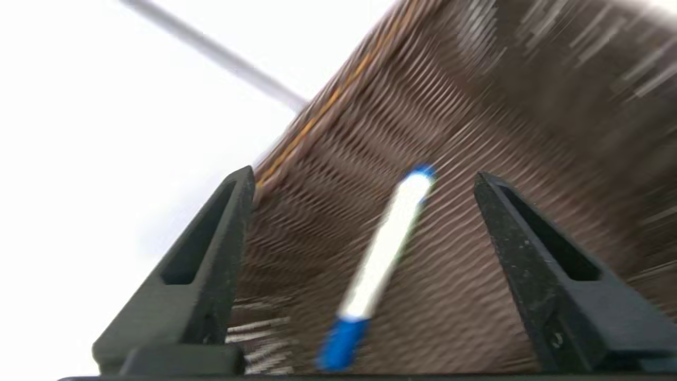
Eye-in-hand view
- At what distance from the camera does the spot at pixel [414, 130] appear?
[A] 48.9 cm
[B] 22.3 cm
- [B]
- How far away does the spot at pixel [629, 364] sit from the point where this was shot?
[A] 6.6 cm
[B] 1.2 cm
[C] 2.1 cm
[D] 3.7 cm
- [A]
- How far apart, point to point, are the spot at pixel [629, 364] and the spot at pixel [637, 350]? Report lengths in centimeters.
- 0.3 cm
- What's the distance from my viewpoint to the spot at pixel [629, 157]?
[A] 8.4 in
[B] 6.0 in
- [B]
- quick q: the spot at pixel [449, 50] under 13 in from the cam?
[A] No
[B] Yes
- [B]
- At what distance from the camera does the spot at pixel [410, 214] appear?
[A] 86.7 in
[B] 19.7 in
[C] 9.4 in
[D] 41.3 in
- [C]
